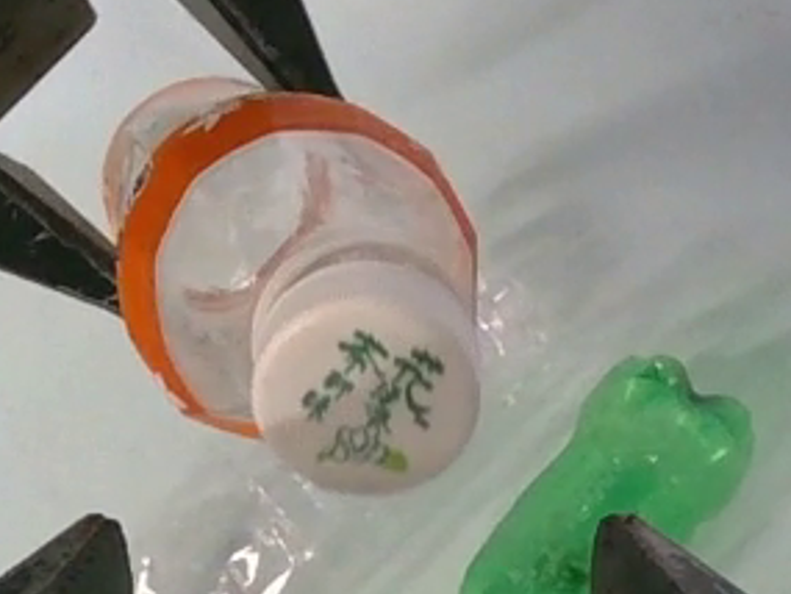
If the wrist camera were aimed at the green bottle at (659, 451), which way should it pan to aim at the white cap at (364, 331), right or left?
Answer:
left
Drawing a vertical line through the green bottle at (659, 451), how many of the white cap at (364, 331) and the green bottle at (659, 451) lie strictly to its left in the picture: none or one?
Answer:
one
